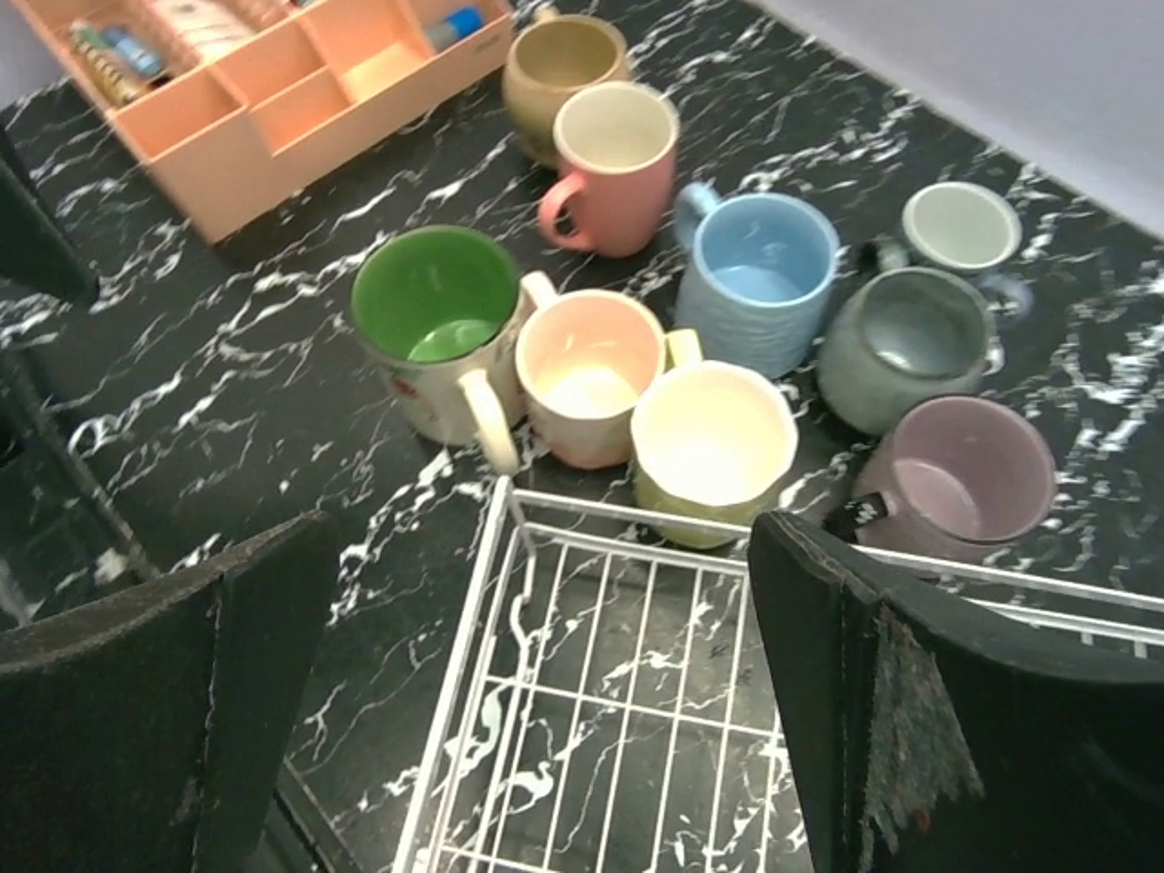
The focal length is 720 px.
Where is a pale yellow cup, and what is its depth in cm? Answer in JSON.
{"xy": [713, 426], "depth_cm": 37.3}
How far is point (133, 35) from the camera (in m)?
0.667
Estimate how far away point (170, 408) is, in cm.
51.8
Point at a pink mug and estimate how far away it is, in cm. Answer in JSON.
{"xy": [615, 131], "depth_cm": 50.2}
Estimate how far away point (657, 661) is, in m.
0.430
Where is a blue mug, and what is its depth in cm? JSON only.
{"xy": [761, 250], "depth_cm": 49.0}
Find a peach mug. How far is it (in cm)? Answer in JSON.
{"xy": [592, 350], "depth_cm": 46.4}
